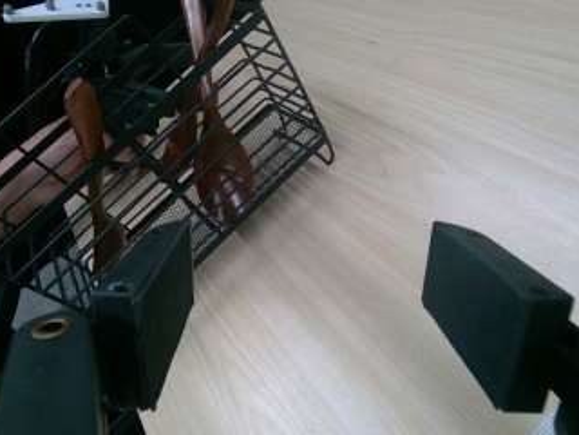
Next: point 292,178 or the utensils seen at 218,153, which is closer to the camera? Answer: the utensils seen at 218,153
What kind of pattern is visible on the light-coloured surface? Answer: Wood grain
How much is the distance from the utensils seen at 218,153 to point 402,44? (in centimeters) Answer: 20 cm
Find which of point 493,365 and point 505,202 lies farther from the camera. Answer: point 505,202
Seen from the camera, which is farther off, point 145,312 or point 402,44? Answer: point 402,44
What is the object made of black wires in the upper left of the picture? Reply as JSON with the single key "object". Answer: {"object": "wire basket"}
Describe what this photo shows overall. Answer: Two black gripper jaws reach over a pale wooden surface. At the upper left, a black wire basket holds reddish-brown wooden utensils, tilted at an angle in the view. Part of a person's hand or arm can be seen behind the basket.
